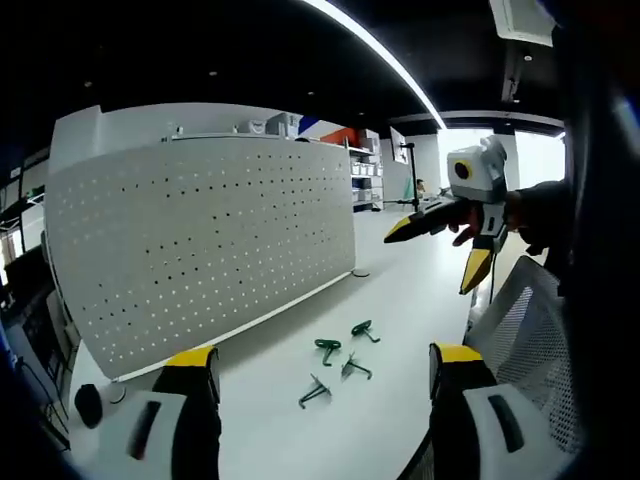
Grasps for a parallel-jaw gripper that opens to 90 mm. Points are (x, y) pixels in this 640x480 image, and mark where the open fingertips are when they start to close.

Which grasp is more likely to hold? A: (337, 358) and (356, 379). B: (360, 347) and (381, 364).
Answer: A

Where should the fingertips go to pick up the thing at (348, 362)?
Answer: [[346, 349], [352, 379]]

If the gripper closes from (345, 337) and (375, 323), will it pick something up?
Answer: Yes

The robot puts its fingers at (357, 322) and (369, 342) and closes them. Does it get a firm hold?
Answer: Yes

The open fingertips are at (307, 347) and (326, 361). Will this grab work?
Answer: No

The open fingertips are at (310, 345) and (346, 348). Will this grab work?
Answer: Yes

